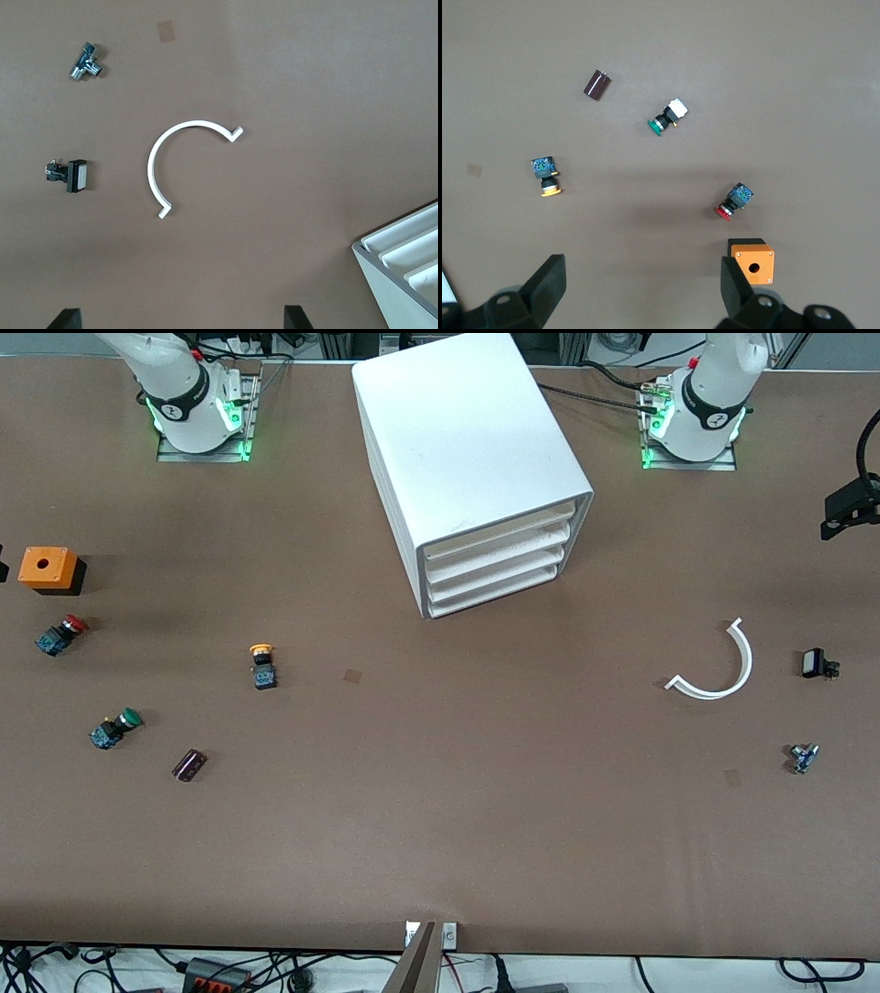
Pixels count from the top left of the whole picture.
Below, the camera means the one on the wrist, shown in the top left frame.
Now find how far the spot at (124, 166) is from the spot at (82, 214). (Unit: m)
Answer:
0.112 meters
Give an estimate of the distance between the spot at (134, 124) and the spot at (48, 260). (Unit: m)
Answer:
0.284 meters
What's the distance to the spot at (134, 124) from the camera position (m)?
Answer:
0.558 meters
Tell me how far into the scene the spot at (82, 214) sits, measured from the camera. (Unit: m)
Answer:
0.572 meters
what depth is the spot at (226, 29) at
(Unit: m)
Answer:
0.549 meters
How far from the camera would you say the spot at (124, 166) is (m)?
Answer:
0.566 meters
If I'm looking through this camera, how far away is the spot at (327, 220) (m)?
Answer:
0.606 meters
